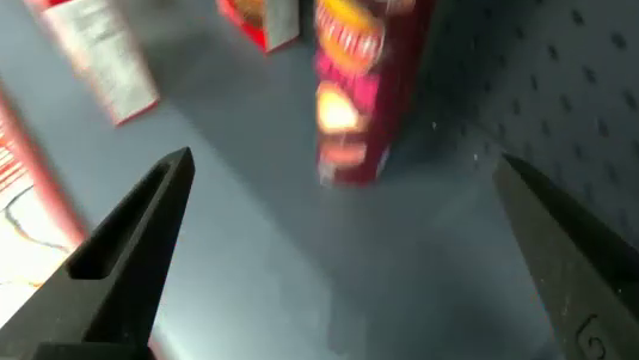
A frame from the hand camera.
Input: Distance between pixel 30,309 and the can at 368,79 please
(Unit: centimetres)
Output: They're about 20.7 centimetres apart.
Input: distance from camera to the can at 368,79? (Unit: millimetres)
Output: It's about 239 millimetres away.
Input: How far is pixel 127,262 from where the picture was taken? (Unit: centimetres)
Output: About 7.9 centimetres.
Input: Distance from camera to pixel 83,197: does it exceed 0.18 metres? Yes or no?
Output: yes
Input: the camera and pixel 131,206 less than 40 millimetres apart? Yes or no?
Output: no
